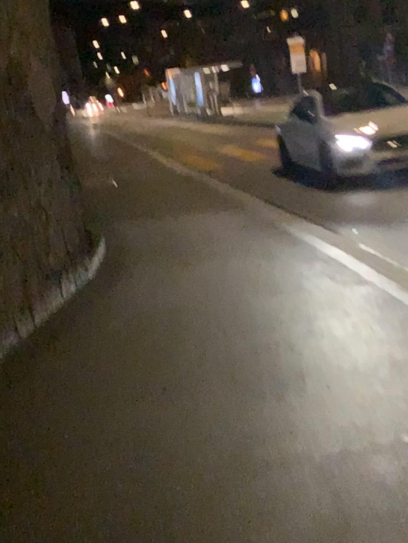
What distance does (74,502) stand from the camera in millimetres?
3108

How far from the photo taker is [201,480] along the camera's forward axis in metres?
3.19

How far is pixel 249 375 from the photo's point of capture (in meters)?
4.28

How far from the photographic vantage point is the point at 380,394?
3874 millimetres

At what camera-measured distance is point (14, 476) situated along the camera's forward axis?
133 inches

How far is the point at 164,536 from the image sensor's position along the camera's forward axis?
9.23 feet

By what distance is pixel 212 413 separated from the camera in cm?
384

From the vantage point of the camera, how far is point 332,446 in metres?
3.38
